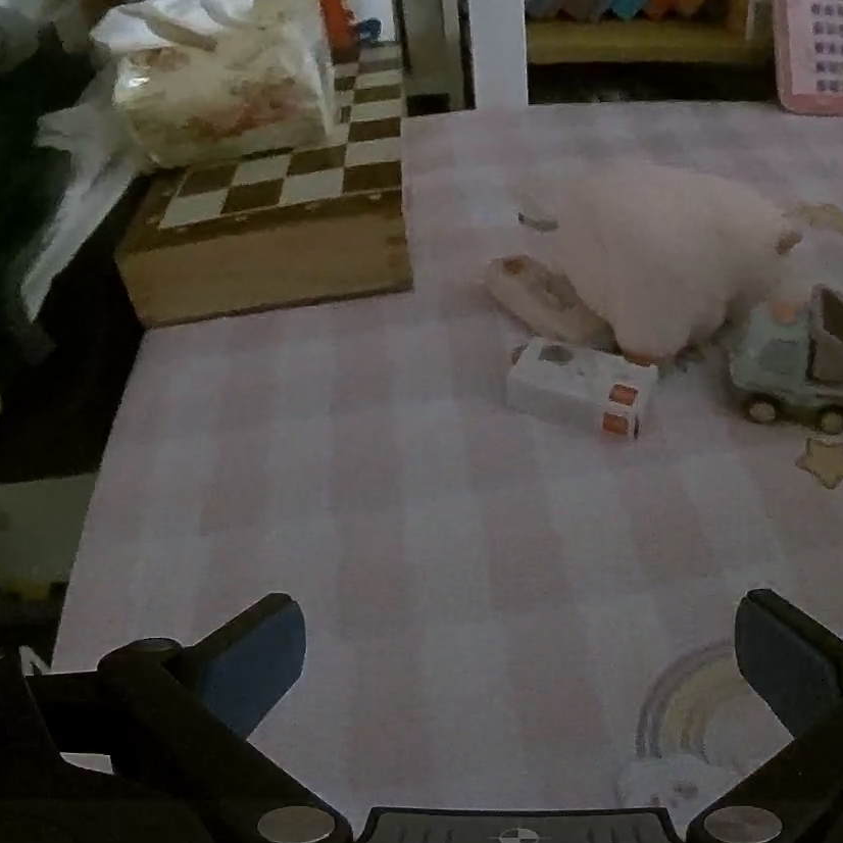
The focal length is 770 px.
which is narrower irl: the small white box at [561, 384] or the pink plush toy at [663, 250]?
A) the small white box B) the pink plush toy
A
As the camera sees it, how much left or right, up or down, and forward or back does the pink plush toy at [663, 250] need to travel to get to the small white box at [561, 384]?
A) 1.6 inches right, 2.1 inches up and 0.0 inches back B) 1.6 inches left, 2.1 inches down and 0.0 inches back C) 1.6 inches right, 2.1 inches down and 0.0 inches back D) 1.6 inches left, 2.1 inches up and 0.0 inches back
B
